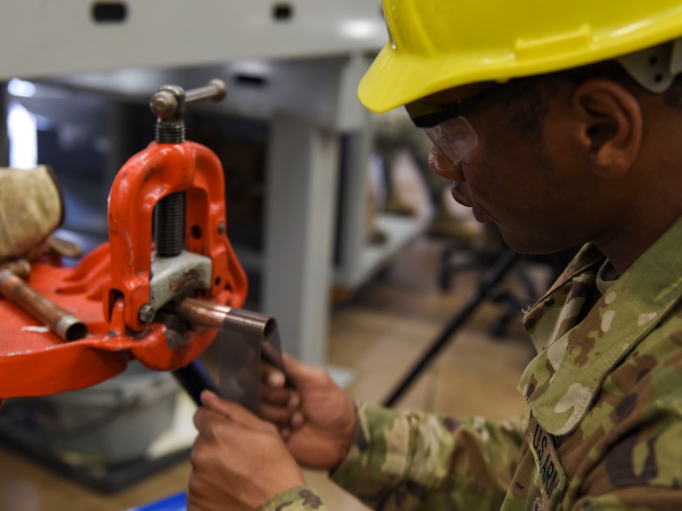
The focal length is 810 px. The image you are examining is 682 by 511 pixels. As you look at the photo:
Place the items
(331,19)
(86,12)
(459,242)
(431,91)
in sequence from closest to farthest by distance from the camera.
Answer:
(431,91), (86,12), (331,19), (459,242)

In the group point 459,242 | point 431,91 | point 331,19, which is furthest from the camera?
point 459,242

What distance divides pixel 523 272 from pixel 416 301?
1.48 feet

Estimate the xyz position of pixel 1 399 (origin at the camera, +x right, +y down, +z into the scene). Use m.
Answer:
(-0.31, 0.13, 0.73)

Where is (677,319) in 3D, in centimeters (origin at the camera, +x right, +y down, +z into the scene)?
(25, 5, 61)

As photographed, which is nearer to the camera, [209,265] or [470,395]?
[209,265]

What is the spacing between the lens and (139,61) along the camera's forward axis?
1254mm

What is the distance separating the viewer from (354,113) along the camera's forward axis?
2140mm

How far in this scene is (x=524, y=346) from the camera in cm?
296

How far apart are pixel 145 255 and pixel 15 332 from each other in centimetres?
14

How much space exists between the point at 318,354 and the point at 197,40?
1.18m

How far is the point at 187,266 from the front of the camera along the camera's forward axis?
0.81 metres

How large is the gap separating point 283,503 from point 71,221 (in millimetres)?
2453

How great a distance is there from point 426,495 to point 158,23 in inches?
32.4

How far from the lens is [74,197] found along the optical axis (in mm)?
3231

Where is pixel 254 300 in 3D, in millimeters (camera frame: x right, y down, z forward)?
(-321, 167, 3007)

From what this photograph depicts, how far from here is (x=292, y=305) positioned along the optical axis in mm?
2237

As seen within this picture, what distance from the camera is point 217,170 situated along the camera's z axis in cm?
84

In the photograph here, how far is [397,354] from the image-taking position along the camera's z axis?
278cm

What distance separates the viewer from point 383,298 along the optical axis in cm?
337

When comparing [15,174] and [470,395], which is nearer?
[15,174]

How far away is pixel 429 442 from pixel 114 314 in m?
0.40

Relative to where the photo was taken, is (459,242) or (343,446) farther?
(459,242)
